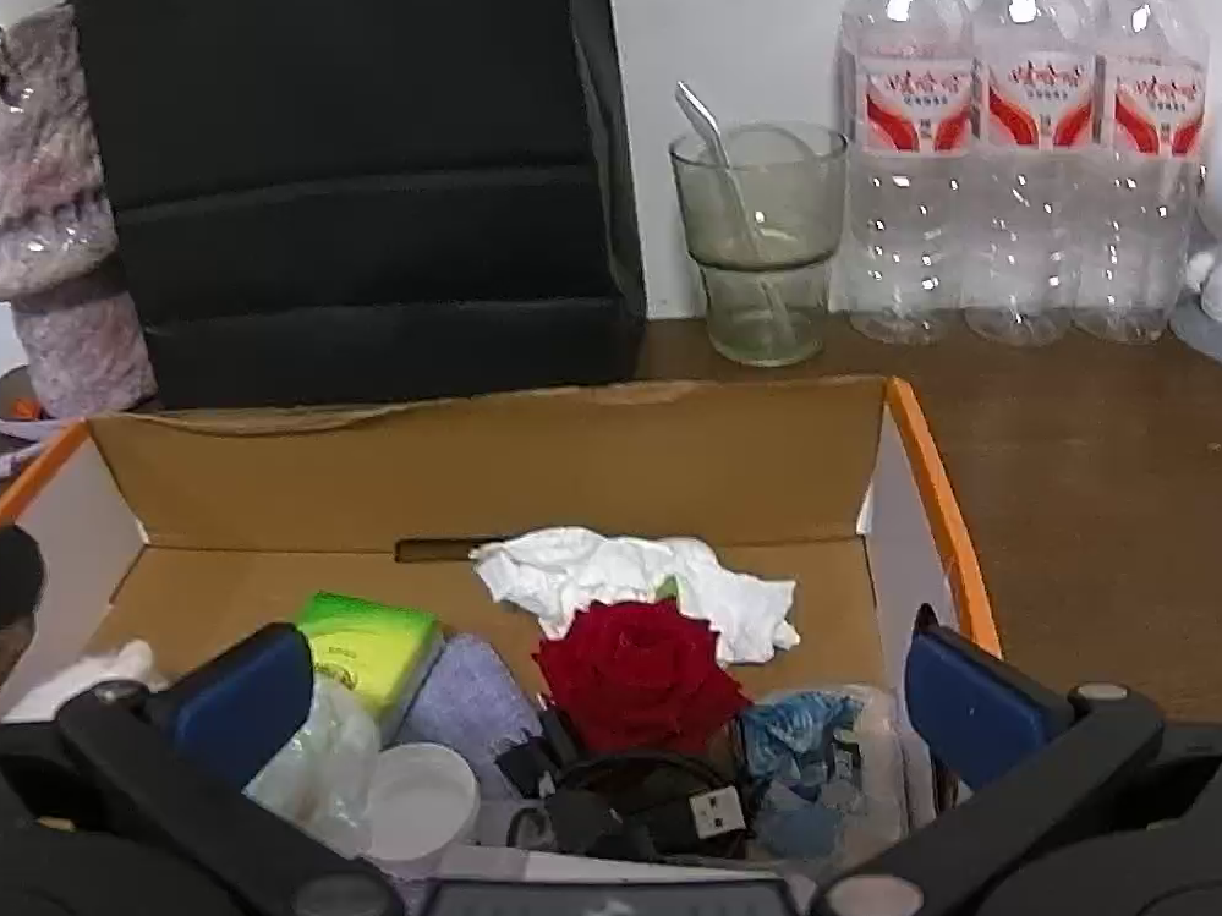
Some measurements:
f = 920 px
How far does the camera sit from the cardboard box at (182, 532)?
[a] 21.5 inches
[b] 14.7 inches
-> [b]
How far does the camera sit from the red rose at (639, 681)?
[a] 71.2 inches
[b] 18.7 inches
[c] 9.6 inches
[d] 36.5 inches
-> [c]
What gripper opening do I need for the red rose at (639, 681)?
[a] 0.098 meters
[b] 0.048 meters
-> [b]
